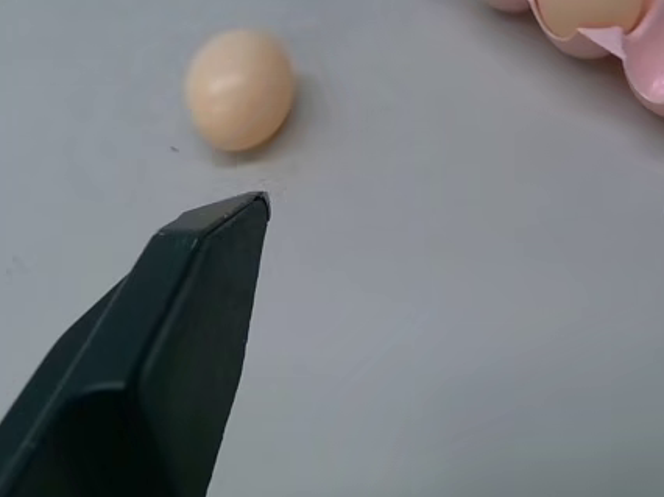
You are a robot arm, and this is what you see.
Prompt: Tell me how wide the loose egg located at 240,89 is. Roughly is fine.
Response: Looks like 4 cm.

